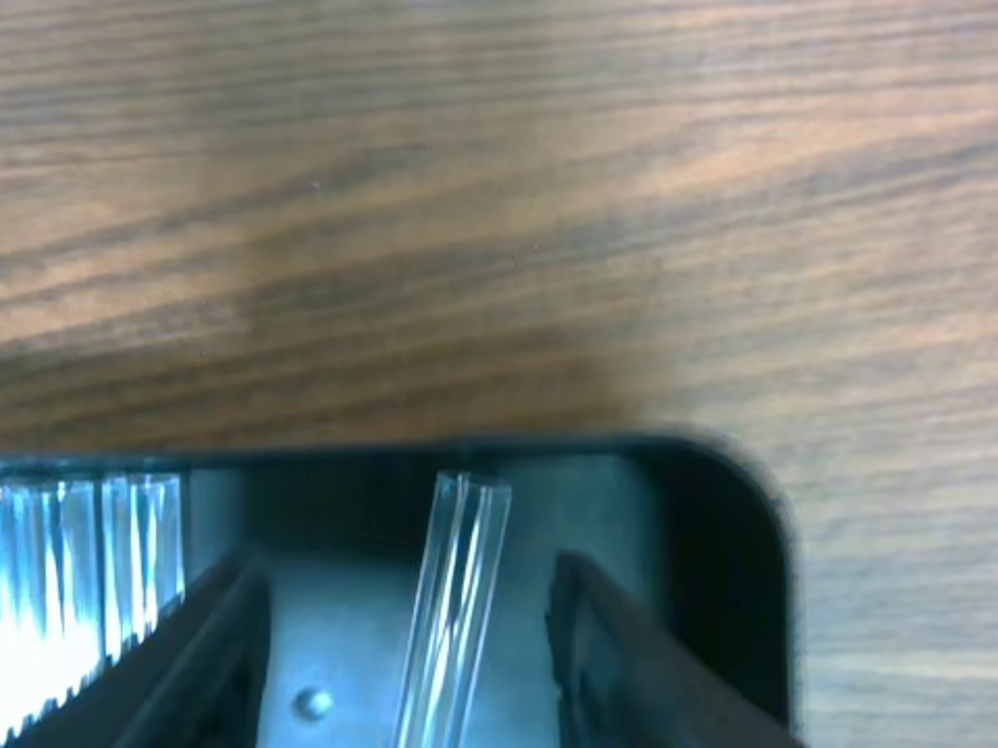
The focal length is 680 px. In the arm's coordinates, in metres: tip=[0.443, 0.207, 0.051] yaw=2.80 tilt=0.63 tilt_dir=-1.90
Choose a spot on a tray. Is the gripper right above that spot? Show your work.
Tray: pixel (720, 520)
Going straight down, the gripper lands at: (436, 511)
Gap right in the picture ~ 0.058 m
Gap up in the picture ~ 0.001 m
Picture right, in the arm's axes = (cos(yaw), sin(yaw)) = (cos(2.80), sin(2.80)) = (-0.942, 0.335)
Picture up, in the arm's axes = (-sin(yaw), cos(yaw)) = (-0.335, -0.942)
Move = gap right * picture right + gap up * picture up = 0.058 * (-0.942, 0.335) + 0.001 * (-0.335, -0.942) = (-0.055, 0.018) m
Goal = tip + move = (0.443, 0.207) + (-0.055, 0.018) = (0.388, 0.225) m
Distance to move = sqrt((-0.055)**2 + 0.018**2) = 0.058 m
Lined up (within 0.02 m)? 0.058 >= 0.02, so no
